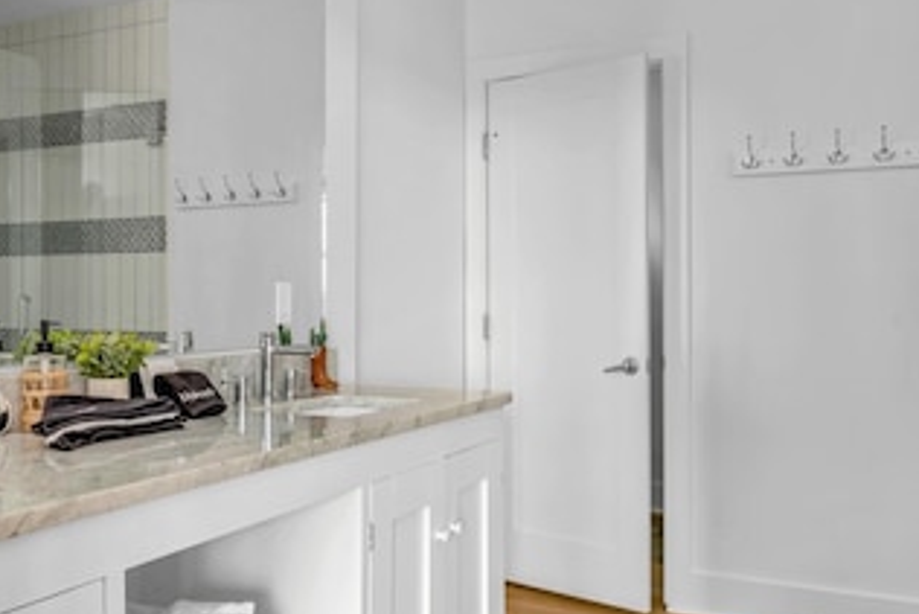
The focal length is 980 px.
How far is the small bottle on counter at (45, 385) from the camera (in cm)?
191.1
